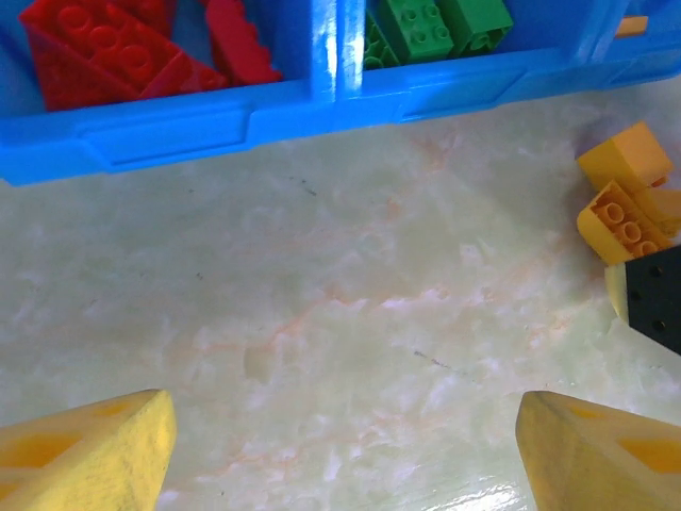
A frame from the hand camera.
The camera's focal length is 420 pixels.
Estimate the distance from the camera to the surface at (x=398, y=432).
(A) 12.4 centimeters
(B) 22.5 centimeters
=> (B)
Report the depth value at the blue tray at (x=192, y=133).
(A) 4.6 centimeters
(B) 19.5 centimeters
(C) 9.5 centimeters
(D) 2.2 centimeters
=> (B)
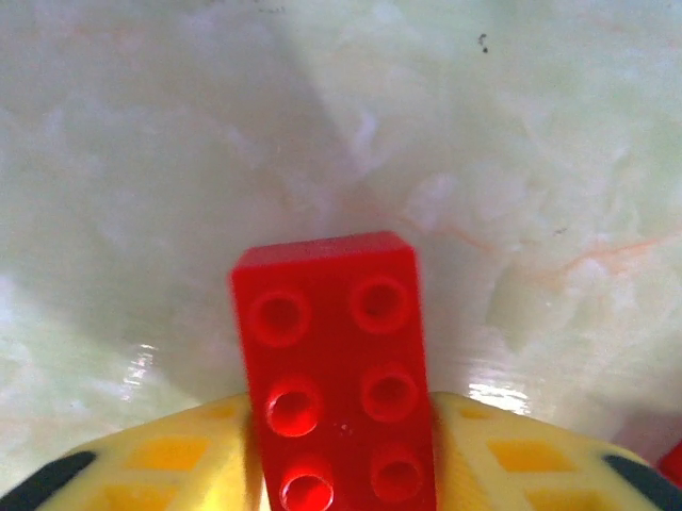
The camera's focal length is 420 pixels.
Estimate the distance from the camera to the surface at (x=649, y=23).
(A) 3.4 centimeters
(B) 8.4 centimeters
(C) 5.3 centimeters
=> (B)
Report the depth value at the red brick at (x=333, y=362).
(A) 7.3 centimeters
(B) 13.5 centimeters
=> (A)
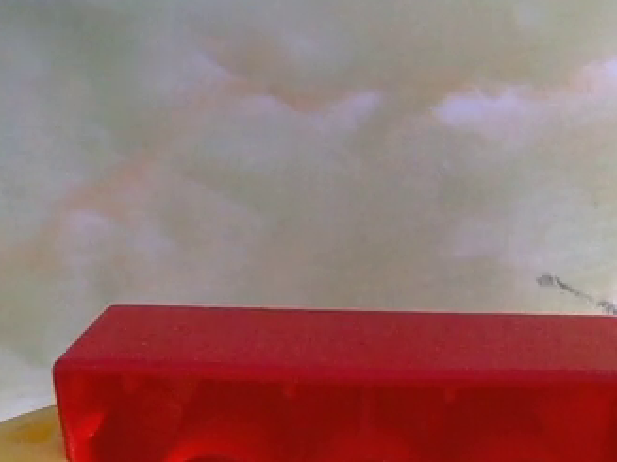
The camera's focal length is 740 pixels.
Estimate the distance from the camera to the red lego at (x=368, y=447).
(A) 35.4 centimeters
(B) 7.4 centimeters
(C) 3.4 centimeters
(D) 16.2 centimeters
=> (B)
Report the depth value at the surface at (x=580, y=332).
(A) 17.3 centimeters
(B) 8.4 centimeters
=> (B)
